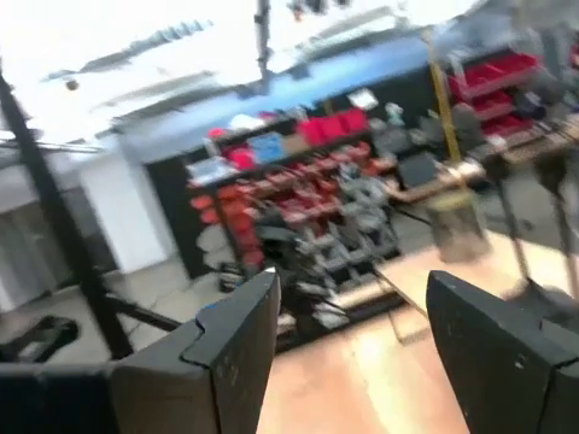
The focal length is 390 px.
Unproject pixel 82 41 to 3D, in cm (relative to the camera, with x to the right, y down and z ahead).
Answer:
(-190.3, -162.0, 371.5)

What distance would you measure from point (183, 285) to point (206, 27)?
2.762 meters

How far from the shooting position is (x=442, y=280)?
95mm

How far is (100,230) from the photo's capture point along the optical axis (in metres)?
5.022

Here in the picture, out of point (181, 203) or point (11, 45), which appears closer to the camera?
point (11, 45)

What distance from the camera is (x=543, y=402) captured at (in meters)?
0.057

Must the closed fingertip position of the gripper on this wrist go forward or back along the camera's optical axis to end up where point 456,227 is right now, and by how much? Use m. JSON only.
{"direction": "forward", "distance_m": 0.441}

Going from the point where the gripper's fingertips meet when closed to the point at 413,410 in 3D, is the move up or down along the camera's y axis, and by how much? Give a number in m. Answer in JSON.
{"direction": "down", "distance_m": 0.241}

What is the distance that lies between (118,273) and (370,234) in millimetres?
3891

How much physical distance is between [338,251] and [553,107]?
2.878 meters

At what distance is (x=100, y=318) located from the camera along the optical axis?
2.496 feet

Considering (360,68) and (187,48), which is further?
(360,68)

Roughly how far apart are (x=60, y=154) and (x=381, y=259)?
4316 millimetres

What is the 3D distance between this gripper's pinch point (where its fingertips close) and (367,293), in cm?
81.9

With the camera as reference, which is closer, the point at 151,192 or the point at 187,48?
the point at 187,48

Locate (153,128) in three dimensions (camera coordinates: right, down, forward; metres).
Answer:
(-1.657, -1.087, 4.902)

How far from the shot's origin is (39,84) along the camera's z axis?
13.015 ft

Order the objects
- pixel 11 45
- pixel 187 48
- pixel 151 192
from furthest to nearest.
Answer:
pixel 151 192 > pixel 187 48 > pixel 11 45

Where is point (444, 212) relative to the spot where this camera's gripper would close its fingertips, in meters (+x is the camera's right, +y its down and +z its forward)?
(0.208, -0.026, 0.444)

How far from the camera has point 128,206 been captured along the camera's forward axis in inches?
196.43

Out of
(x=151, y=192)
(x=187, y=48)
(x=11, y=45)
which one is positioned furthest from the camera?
(x=151, y=192)

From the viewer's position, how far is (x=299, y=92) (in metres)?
4.913

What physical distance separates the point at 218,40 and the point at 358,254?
3.015 metres

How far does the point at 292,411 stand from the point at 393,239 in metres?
1.961

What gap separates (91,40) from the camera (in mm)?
3728

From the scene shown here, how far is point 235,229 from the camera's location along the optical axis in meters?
2.778

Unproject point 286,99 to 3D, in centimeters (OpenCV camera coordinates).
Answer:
(-3.0, -147.7, 493.2)
